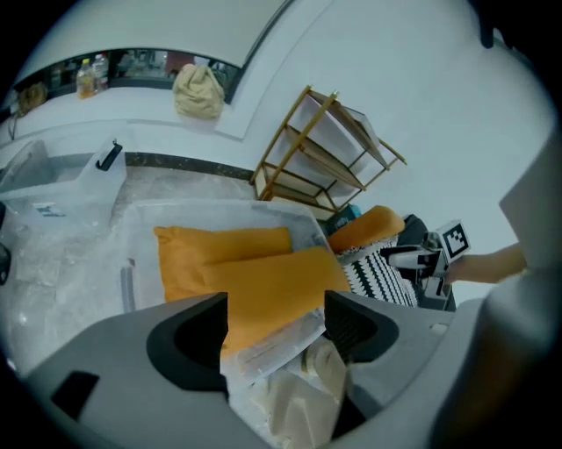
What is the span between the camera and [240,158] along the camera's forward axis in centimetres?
73.7

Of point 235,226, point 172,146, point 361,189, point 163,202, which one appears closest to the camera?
point 163,202

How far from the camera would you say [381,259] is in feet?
1.718

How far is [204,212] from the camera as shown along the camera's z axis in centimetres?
34.9

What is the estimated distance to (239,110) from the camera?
19.56 inches

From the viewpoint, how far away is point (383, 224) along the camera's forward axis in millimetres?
389

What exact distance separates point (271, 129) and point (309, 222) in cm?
55.0

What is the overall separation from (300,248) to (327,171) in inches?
16.58

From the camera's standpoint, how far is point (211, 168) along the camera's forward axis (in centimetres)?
72.7

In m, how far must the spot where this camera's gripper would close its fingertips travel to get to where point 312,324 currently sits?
0.324

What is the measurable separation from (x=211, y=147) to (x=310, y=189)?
2.779ft

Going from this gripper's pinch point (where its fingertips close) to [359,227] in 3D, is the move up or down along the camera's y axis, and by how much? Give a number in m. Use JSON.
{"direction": "up", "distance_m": 0.043}

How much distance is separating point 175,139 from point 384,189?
1.403 m

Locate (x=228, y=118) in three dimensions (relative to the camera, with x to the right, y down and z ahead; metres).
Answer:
(-0.251, -0.510, 0.513)

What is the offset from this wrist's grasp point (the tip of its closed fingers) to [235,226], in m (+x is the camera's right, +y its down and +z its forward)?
(-0.168, -0.046, 0.347)

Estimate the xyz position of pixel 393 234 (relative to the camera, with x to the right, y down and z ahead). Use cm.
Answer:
(61.8, 5.4, 59.9)

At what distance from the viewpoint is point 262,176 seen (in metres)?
0.773

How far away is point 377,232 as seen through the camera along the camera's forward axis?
41.1cm

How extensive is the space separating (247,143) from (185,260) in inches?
26.49

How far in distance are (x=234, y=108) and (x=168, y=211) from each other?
0.552m

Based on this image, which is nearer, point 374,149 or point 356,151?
point 374,149

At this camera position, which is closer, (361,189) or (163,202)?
(163,202)

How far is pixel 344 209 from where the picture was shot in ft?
3.288

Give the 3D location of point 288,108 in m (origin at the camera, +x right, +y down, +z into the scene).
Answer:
(0.038, -0.602, 0.554)

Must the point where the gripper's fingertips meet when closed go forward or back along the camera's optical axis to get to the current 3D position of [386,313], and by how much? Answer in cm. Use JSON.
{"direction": "back", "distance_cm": 6.6}

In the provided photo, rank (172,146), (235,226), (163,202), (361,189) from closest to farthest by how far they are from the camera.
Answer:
(163,202)
(235,226)
(172,146)
(361,189)
